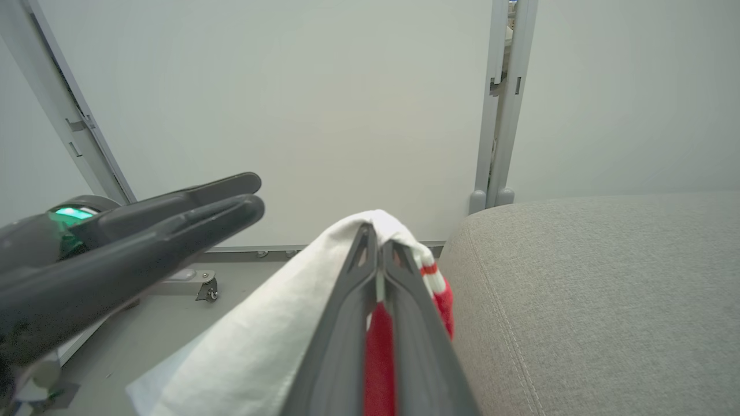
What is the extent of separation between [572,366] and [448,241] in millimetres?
269

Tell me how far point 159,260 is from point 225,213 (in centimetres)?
2.5

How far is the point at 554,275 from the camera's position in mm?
306

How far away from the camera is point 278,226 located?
32.26 inches

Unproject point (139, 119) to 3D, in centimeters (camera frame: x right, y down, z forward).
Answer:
(-56.4, -21.7, 68.1)

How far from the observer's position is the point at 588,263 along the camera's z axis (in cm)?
30.7

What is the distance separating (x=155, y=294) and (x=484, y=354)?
3.073 feet

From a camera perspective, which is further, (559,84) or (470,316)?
(559,84)

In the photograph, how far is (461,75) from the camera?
0.59 metres

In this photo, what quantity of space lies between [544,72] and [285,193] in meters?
0.66

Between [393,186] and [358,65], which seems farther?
[393,186]

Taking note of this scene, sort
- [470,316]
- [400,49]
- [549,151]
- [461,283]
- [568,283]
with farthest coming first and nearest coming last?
[549,151] → [400,49] → [461,283] → [470,316] → [568,283]

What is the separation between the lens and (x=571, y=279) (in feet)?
0.97

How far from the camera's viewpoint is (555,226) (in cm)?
37.2

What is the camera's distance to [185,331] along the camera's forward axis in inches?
27.94

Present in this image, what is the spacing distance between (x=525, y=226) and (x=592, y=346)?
0.18m

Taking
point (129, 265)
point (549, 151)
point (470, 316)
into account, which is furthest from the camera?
point (549, 151)

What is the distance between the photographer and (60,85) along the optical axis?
61.2 centimetres

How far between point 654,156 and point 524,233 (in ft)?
1.84

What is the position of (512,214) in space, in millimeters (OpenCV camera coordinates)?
(216, 10, 423)

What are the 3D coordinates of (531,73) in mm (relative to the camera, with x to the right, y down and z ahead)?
(338, -281, 579)

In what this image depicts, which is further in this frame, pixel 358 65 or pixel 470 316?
pixel 358 65

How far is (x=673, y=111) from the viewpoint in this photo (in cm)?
58.8
